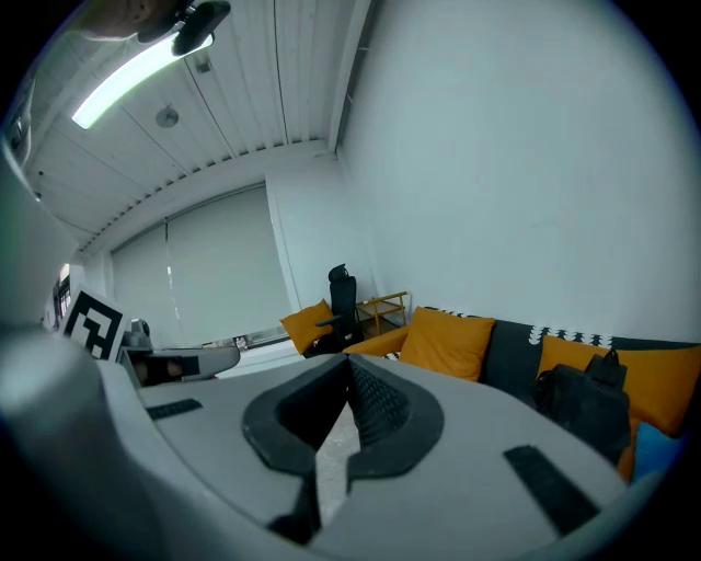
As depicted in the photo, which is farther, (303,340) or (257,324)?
(257,324)

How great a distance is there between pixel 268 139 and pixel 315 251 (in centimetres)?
153.2

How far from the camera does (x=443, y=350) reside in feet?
2.27

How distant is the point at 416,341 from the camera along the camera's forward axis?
34.75 inches

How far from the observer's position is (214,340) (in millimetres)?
1737

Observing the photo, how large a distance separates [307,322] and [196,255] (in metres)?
1.78

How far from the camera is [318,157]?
1873 millimetres

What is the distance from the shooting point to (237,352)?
0.476ft

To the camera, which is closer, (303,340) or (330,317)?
(303,340)

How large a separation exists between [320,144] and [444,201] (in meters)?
1.96

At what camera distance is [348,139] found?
157.6 cm

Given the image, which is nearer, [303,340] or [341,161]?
[303,340]

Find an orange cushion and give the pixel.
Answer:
(657, 384)

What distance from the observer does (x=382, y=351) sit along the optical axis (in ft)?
3.48

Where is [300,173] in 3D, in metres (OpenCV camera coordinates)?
(-0.616, -1.275, 1.823)

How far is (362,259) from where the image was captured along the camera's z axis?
1.93 m

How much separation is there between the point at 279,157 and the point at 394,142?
1548mm

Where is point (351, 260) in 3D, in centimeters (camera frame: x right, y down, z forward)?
(0.9, -18.5, 190.7)
